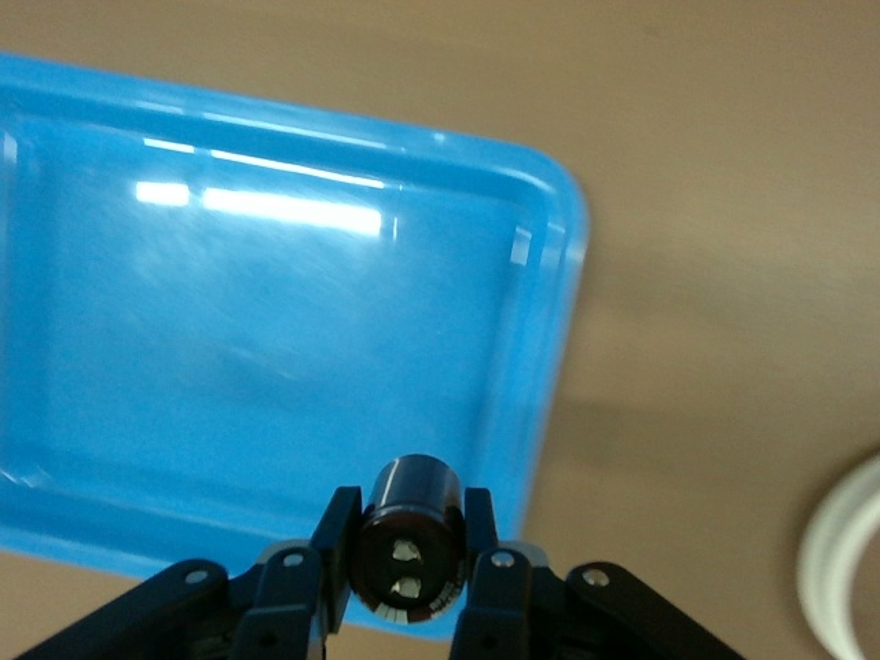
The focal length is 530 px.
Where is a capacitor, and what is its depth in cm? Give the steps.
Location: (409, 534)
Opposite edges: (390, 617), (443, 463)
Size in pixels = √((443 - 390)² + (617 - 463)²) = 163 px
Physical size ≈ 4.4 cm
Distance from the camera = focal length × physical size / size in pixels = 530 × 4.4 / 163 = 14.3 cm
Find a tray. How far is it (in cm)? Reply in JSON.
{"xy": [275, 344], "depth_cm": 29.8}
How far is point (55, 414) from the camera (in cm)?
31.2
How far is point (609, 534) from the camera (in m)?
0.309
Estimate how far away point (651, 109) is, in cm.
26.8
